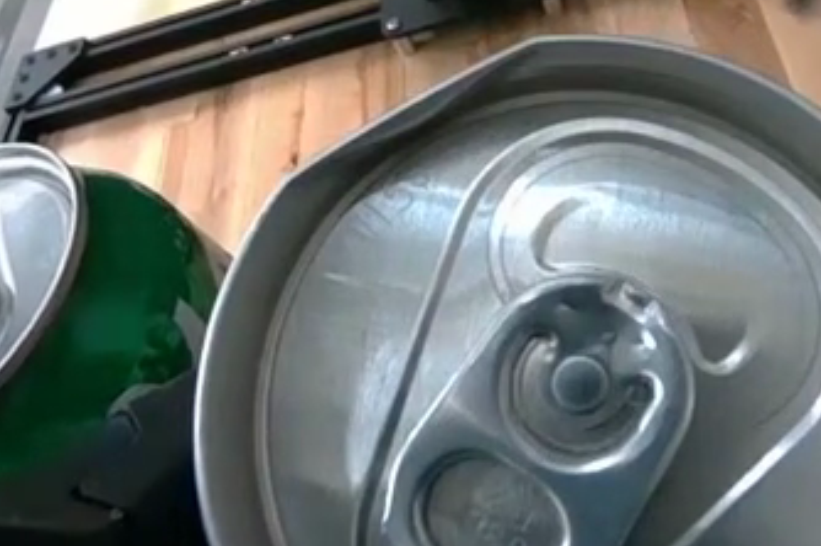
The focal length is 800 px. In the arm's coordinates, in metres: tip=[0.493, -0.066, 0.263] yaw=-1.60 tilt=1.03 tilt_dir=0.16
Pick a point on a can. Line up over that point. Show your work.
Can: at (598, 362)
Going straight down, the gripper lands at: (575, 347)
Gap right in the picture ~ 0.010 m
Gap up in the picture ~ -0.021 m
Picture right, in the arm's axes = (cos(yaw), sin(yaw)) = (cos(-1.60), sin(-1.60)) = (-0.029, -1.000)
Picture up, in the arm's axes = (-sin(yaw), cos(yaw)) = (1.000, -0.029)
Move = gap right * picture right + gap up * picture up = 0.010 * (-0.029, -1.000) + (-0.021) * (1.000, -0.029) = (-0.021, -0.009) m
New position = tip + move = (0.493, -0.066) + (-0.021, -0.009) = (0.472, -0.075) m
Distance to move = sqrt((-0.021)**2 + (-0.009)**2) = 0.023 m
Lined up to begin with (within 0.02 m)? 0.023 >= 0.02, so no
